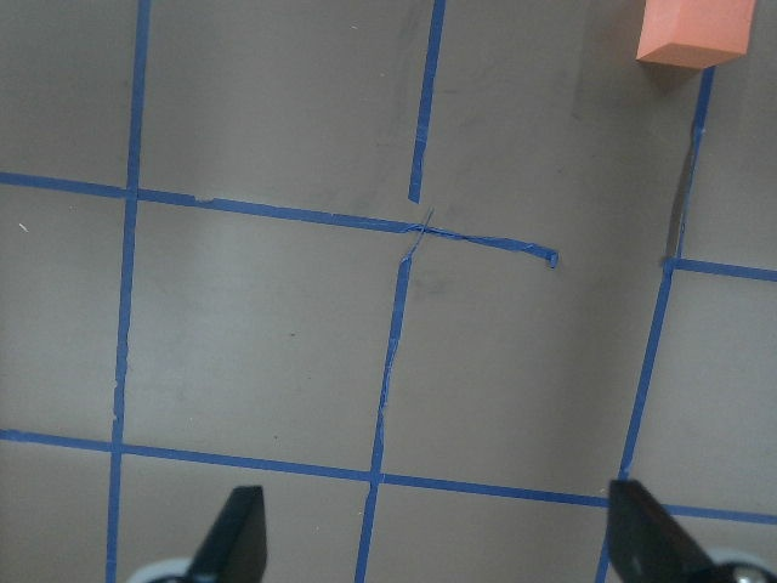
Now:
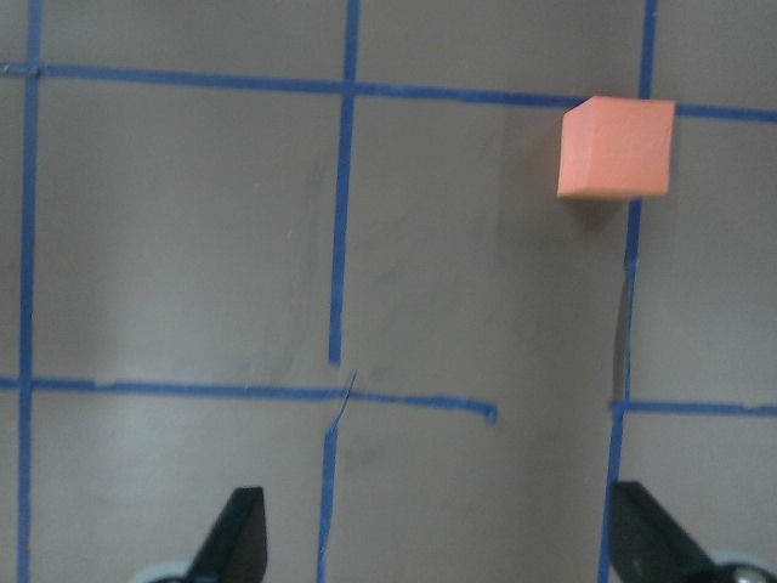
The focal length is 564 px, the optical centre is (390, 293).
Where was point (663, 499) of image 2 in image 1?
[698, 354]
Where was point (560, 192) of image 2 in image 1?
[639, 55]
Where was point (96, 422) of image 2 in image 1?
[194, 233]
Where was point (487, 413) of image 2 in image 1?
[549, 258]
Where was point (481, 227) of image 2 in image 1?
[562, 82]
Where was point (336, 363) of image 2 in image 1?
[416, 200]
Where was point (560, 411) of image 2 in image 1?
[614, 263]
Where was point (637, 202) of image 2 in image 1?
[711, 71]
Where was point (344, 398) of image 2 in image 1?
[420, 233]
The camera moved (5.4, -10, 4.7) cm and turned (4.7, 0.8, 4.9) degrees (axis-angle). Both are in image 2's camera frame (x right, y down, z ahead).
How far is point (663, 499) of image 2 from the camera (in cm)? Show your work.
Match in image 1: (698, 354)
Lens distortion: small
Corrected for the turn = (698, 354) rotated by (-4.7, -0.8, -4.9) degrees = (697, 374)
Parallax in y = 374 - 499 = -125 px
Pixels from centre = 374 - 293 = 81 px
Depth = (focal length · move down - pixels from centre · move ahead) / parallax = (564 · (-10) - 81 · 4.7) / (-125) = (-5640 - 380.7) / (-125) = -6020.7 / (-125) = 48.2 cm
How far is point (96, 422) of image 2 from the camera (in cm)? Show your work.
Match in image 1: (194, 233)
Lens distortion: small
Corrected for the turn = (194, 233) rotated by (-4.7, -0.8, -4.9) degrees = (184, 297)
Parallax in y = 297 - 422 = -125 px
Pixels from centre = 297 - 293 = 4 px
Depth = (focal length · move down - pixels from centre · move ahead) / parallax = (564 · (-10) - 4 · 4.7) / (-125) = (-5640 - 18.8) / (-125) = -5658.8 / (-125) = 45.3 cm
